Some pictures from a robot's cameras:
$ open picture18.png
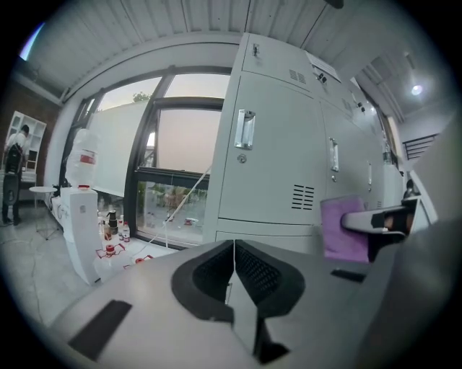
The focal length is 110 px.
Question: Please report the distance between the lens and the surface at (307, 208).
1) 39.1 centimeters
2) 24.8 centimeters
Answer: 2

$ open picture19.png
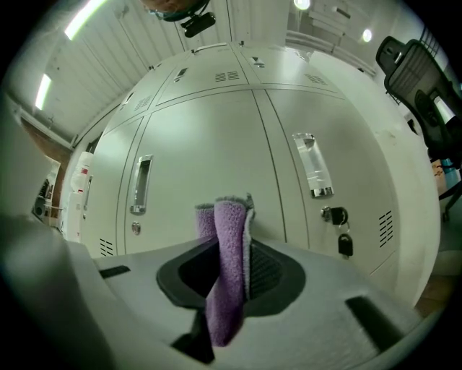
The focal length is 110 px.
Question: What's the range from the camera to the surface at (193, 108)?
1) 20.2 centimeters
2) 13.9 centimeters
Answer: 1

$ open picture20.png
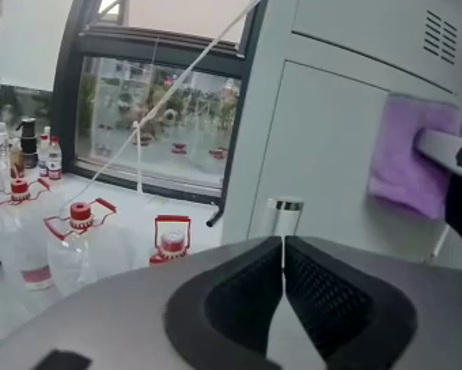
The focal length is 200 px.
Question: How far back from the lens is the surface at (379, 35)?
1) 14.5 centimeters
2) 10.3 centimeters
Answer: 1

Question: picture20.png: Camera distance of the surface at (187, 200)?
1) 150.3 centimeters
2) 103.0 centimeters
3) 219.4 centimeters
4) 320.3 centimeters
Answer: 2

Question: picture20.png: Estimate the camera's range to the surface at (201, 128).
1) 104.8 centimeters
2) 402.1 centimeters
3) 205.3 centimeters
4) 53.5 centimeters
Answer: 1

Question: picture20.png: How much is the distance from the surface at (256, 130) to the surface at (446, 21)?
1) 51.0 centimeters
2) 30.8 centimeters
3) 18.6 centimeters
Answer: 2

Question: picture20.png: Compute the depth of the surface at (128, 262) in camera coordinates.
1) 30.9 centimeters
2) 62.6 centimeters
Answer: 2

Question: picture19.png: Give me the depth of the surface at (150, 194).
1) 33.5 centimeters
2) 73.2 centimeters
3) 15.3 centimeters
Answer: 3

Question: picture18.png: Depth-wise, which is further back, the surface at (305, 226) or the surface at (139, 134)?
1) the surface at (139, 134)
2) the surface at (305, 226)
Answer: 1

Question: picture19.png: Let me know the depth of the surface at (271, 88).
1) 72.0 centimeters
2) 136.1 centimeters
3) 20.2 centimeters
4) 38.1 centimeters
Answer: 3

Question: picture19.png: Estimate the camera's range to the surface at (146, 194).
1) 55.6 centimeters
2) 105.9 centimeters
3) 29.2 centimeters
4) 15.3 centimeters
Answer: 4

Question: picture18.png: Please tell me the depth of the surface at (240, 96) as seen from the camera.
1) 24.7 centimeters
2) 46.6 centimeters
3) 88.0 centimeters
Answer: 1

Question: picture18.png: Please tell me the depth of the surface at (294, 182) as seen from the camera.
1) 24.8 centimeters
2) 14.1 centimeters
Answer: 1

